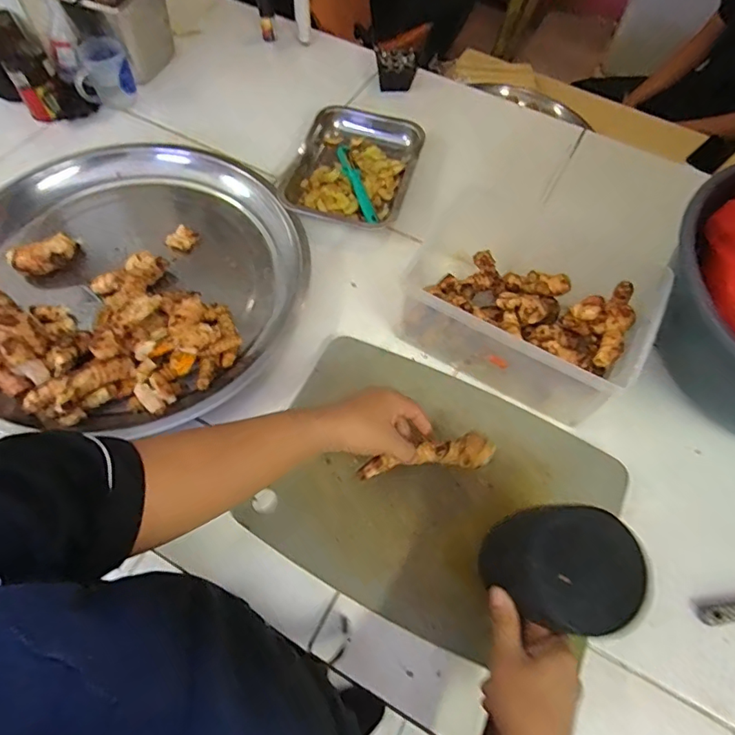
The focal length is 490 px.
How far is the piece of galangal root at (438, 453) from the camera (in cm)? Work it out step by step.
Edges: (366, 461), (495, 449)
Actual span ~ 13.8 cm
Span in the image = sqrt((495 - 366)**2 + (461 - 449)**2) = 130 px
Depth = focal length * actual span / span in the image = 490 * 13.8 / 130 = 52.0 cm
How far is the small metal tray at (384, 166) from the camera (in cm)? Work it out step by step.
Edges: (283, 171), (403, 200)
Actual span ~ 20.1 cm
Span in the image = sqrt((403 - 283)**2 + (200 - 171)**2) = 123 px
Depth = focal length * actual span / span in the image = 490 * 20.1 / 123 = 80.1 cm
